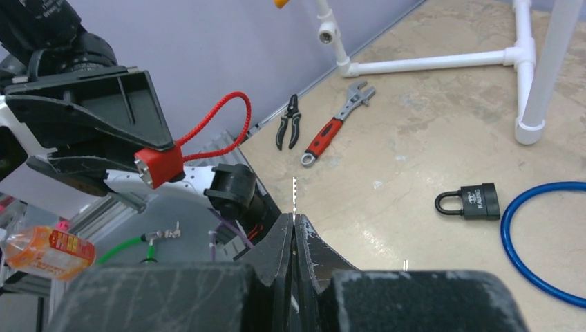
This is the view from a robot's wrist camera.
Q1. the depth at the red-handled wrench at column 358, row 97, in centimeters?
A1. That's 69cm.

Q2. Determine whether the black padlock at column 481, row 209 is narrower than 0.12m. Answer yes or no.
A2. Yes.

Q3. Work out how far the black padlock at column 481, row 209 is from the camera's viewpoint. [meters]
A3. Depth: 0.45m.

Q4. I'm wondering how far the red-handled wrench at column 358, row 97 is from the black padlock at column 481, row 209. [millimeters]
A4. 356mm or so.

